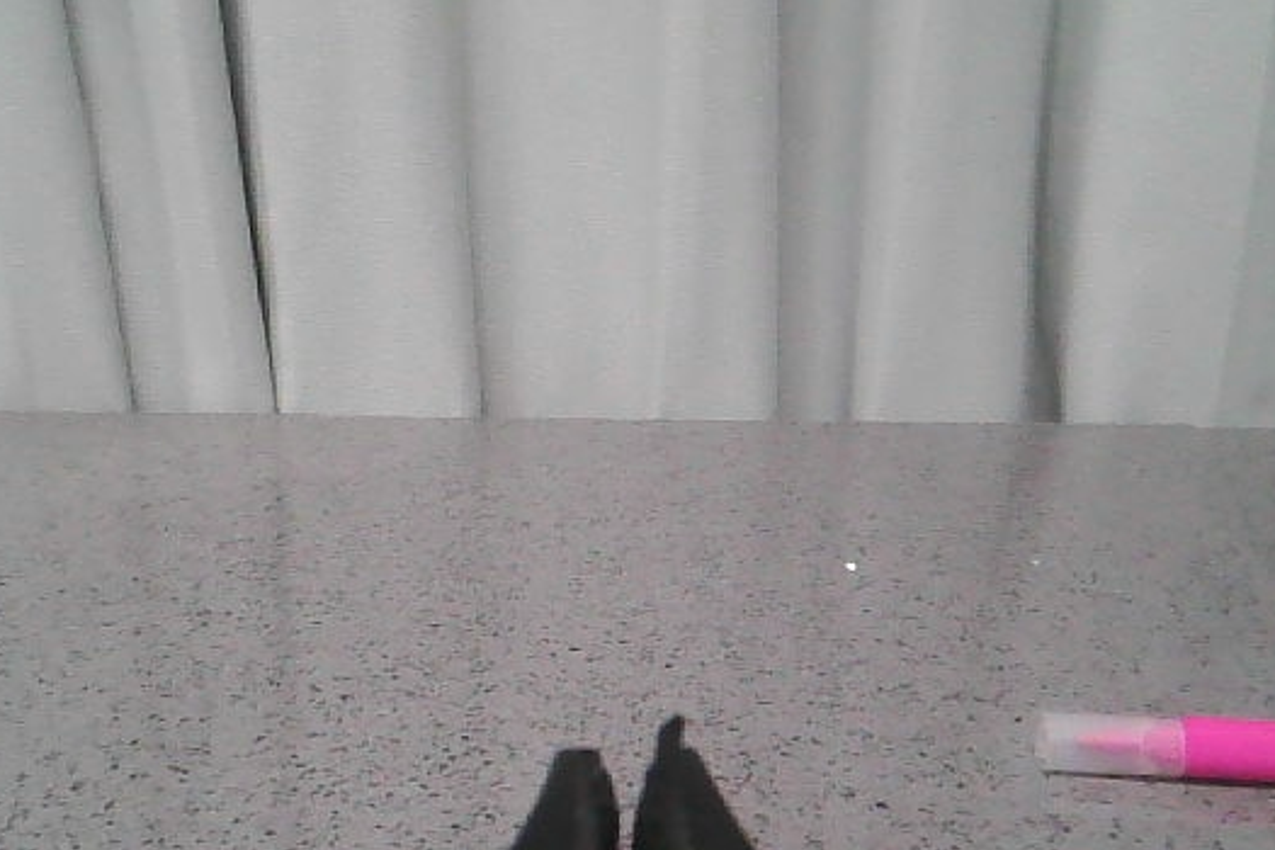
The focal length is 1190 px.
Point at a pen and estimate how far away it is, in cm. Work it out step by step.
Location: (1225, 746)
Opposite edges: (1218, 782), (1221, 716)
Size in pixels = sqrt((1221 - 1218)^2 + (782 - 716)^2) = 66 px
Physical size: about 1.7 cm
Depth = focal length * physical size / size in pixels = 1190 * 1.7 / 66 = 30.7 cm
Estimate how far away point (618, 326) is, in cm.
63.5
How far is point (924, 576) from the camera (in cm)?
44.6
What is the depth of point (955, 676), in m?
0.37
